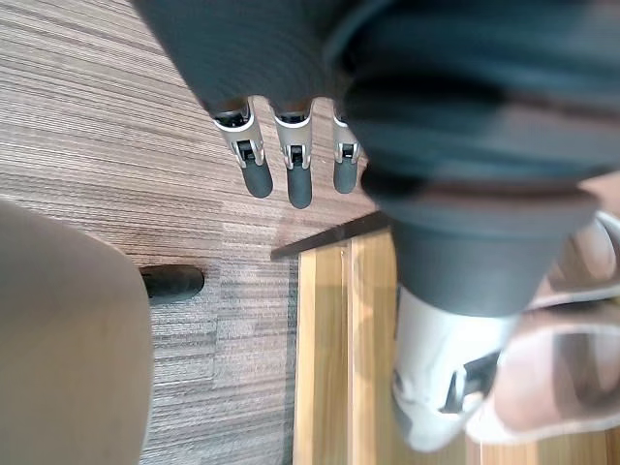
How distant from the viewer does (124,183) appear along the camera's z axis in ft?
1.632

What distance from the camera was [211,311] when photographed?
54.3 cm

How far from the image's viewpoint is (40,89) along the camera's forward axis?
17.96 inches

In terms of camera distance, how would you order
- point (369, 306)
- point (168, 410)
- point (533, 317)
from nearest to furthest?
point (533, 317), point (369, 306), point (168, 410)

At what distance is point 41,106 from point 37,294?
0.505 metres

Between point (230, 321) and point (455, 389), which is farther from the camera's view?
point (230, 321)

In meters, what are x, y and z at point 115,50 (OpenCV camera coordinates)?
(-0.360, -0.339, 0.514)

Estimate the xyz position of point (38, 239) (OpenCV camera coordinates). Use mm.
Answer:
(-142, -1, 146)

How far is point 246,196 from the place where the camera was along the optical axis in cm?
59.9

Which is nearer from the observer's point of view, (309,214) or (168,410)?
(168,410)

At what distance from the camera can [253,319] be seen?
1.896ft

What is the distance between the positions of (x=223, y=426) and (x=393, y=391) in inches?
22.66

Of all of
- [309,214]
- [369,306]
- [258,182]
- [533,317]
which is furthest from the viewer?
[309,214]

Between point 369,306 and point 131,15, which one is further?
point 131,15

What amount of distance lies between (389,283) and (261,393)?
378 mm

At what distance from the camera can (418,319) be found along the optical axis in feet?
0.202

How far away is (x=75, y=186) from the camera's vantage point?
1.524 ft

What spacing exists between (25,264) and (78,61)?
543mm

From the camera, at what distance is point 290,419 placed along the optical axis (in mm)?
588

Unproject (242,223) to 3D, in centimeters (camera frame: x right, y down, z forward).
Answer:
(-15.4, -3.8, 58.8)

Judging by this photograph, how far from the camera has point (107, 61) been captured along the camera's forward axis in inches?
19.92

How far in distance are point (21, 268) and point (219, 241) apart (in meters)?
0.436

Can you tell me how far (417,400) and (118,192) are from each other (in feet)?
1.864
